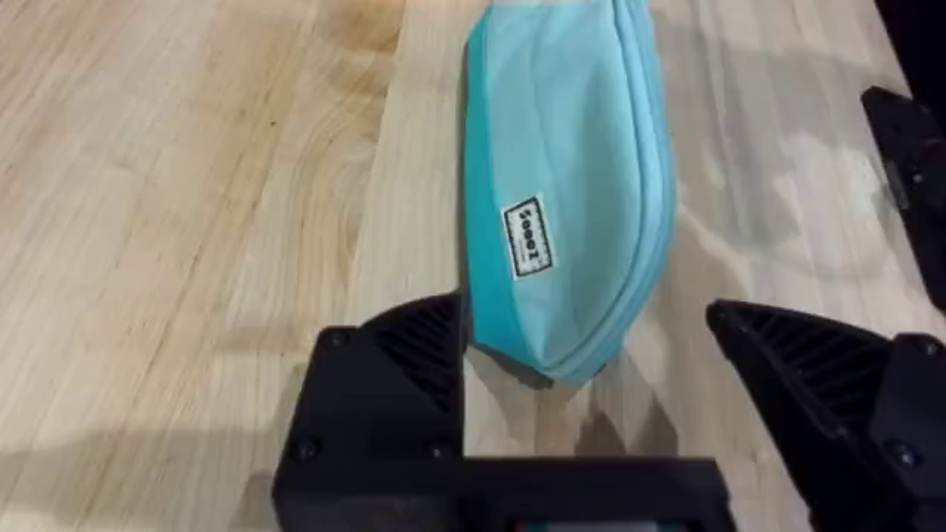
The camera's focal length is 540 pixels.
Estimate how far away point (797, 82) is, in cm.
43.3
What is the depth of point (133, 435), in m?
0.190
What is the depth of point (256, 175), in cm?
24.8
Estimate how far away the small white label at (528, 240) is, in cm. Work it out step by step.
Actual span ≈ 3.2 cm
Edges: (520, 202), (535, 272)
Span in pixels = √((535 − 520)² + (272 − 202)²) = 72 px
Depth = focal length × actual span / span in pixels = 540 × 3.2 / 72 = 24.0 cm
